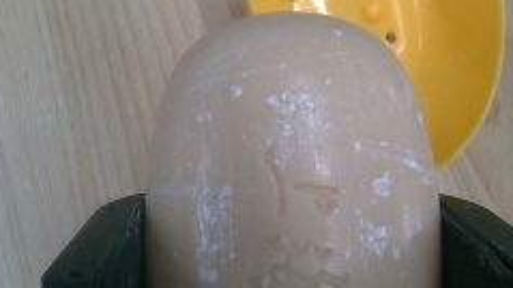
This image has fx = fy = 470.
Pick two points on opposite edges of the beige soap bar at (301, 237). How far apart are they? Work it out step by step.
Real size ≈ 4.9 cm
Endpoints: (147, 237), (438, 237)
Size in pixels = 438 − 147 = 291 px
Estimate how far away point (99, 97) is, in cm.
18.8
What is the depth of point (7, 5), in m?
0.190
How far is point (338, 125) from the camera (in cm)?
7.2
